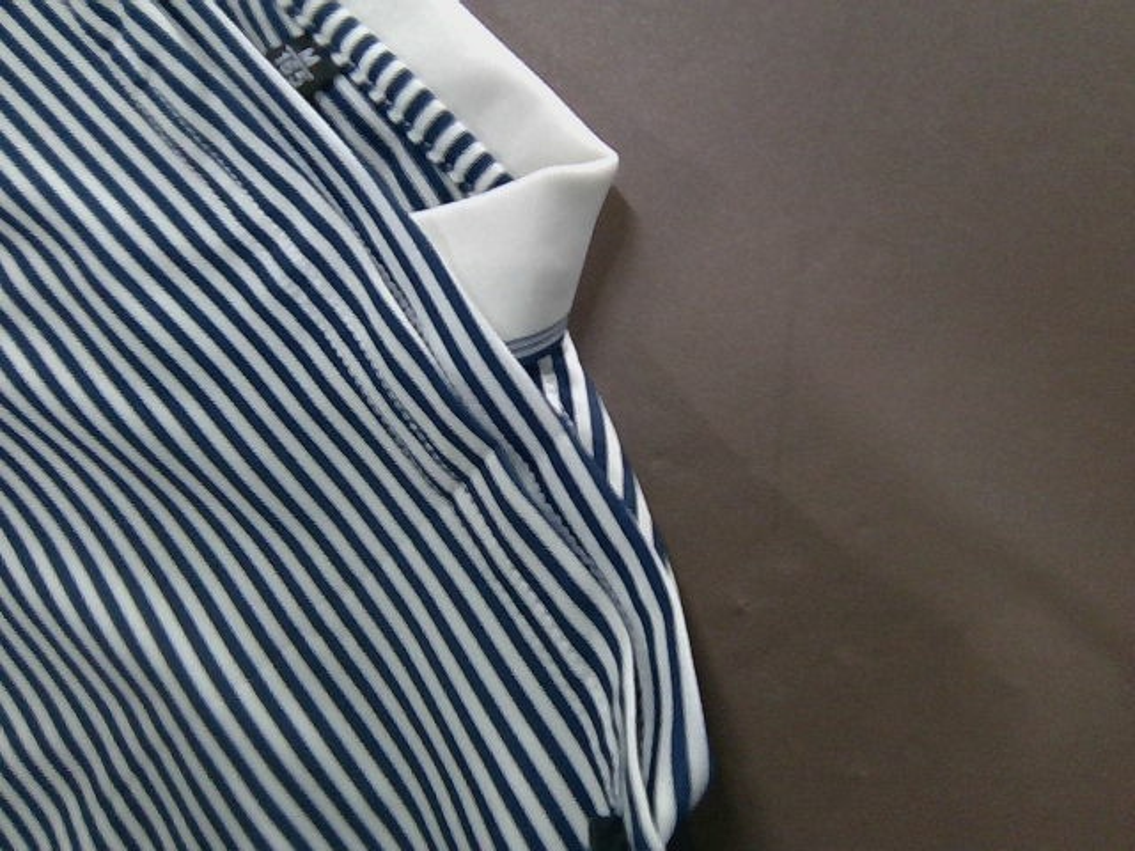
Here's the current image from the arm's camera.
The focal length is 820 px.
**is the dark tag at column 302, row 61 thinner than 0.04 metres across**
Yes.

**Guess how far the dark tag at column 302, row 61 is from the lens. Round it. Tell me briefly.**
0.19 metres or so.

